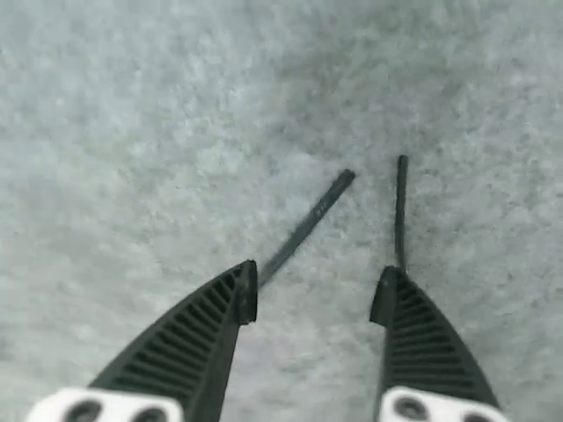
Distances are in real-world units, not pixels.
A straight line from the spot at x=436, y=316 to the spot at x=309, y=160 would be 9 centimetres long.
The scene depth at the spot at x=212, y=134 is 17 centimetres.
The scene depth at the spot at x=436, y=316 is 10 centimetres.
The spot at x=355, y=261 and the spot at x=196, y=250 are 7 centimetres apart.
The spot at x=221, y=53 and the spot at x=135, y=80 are 4 centimetres apart.
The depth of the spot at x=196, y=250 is 19 centimetres.
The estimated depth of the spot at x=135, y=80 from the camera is 17 centimetres.
